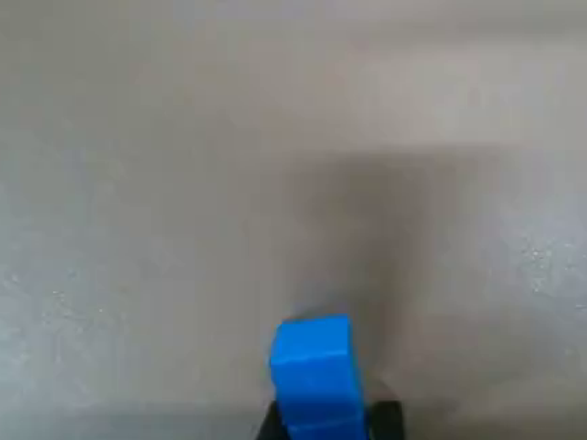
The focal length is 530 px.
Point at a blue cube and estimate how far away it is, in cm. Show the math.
Position in the image: (312, 365)
Edges: (305, 320), (323, 423)
Size in pixels = √((323 − 305)² + (423 − 320)²) = 105 px
True size ≈ 2.5 cm
Distance from the camera = focal length × true size / size in pixels = 530 × 2.5 / 105 = 12.6 cm
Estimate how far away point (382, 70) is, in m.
0.124
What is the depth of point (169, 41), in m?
0.120
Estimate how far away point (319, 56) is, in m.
0.122
